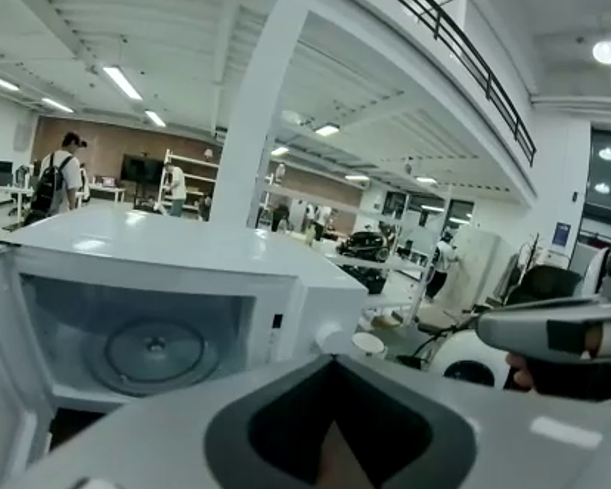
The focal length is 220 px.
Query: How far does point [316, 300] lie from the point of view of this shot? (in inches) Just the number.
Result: 9.9
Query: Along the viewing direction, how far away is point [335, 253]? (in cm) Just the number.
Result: 184.2
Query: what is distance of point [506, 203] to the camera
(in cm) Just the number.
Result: 372.2
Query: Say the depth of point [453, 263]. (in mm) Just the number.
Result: 4400
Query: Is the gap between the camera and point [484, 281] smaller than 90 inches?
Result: no
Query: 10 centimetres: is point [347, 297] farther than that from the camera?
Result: yes
